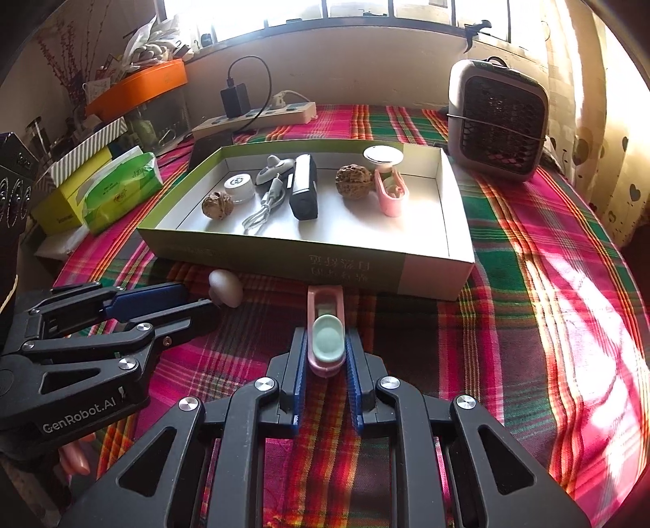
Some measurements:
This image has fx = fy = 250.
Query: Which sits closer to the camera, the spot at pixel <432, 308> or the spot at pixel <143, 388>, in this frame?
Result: The spot at pixel <143, 388>
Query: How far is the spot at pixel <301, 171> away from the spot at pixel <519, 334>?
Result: About 201 millimeters
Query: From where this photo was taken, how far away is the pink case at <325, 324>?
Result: About 112 millimeters
